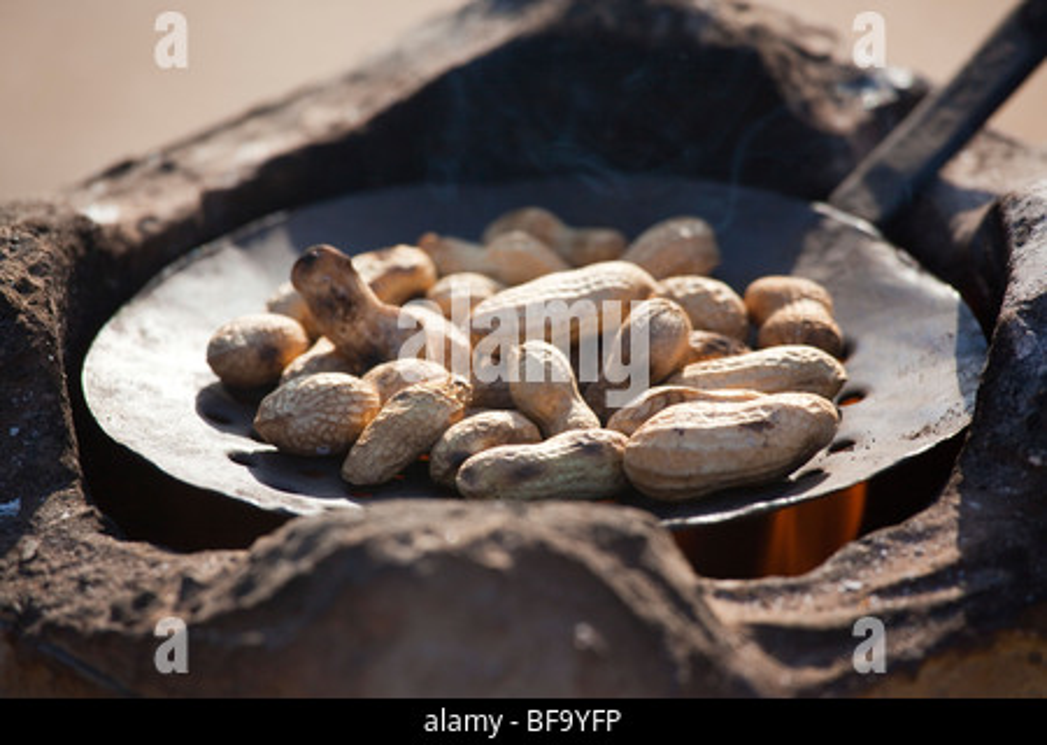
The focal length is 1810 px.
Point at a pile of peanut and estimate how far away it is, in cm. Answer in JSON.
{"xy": [552, 417], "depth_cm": 33.1}
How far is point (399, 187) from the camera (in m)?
0.419
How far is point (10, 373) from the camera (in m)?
0.327
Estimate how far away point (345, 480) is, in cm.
32.5
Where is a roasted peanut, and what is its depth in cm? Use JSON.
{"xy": [727, 443], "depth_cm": 31.1}
